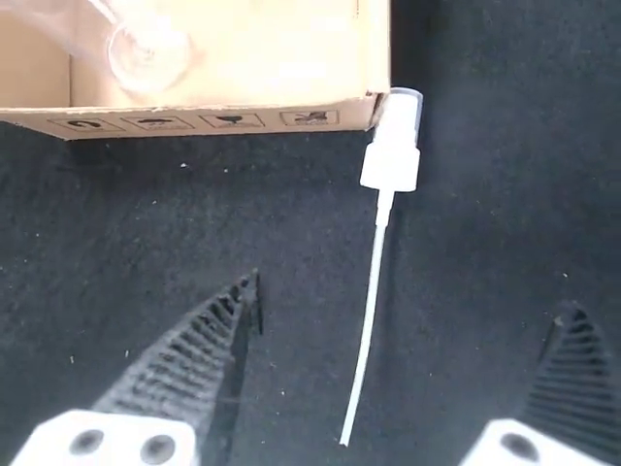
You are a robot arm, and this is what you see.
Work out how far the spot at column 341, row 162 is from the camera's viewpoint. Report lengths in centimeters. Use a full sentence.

The spot at column 341, row 162 sits 20.2 cm from the camera.

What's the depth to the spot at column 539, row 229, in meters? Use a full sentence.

The camera sees the spot at column 539, row 229 at a depth of 0.192 m.

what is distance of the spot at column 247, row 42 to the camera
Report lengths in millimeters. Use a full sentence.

The distance from the camera to the spot at column 247, row 42 is 206 mm.

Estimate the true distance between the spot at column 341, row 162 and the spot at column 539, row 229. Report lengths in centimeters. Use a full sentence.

The estimated distance from the spot at column 539, row 229 to the spot at column 341, row 162 is 9.1 cm.

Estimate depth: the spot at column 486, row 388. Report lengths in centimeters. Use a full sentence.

Seen from the camera, the spot at column 486, row 388 lies at a depth of 19.4 cm.

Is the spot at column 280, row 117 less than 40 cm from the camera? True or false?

true

